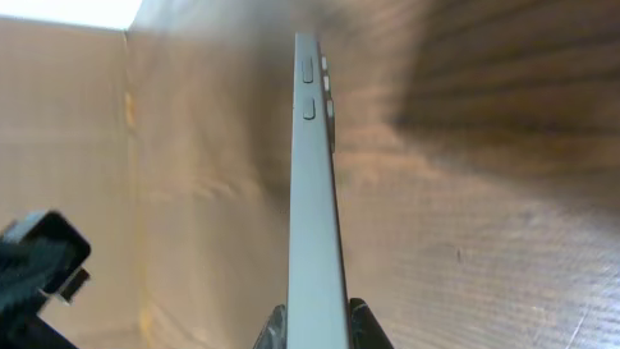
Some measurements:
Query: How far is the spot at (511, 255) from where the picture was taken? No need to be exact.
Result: 16 cm
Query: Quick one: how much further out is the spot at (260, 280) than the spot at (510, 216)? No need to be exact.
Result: 20 cm
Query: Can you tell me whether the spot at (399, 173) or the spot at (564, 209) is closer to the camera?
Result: the spot at (564, 209)
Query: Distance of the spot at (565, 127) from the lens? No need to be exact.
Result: 15 cm
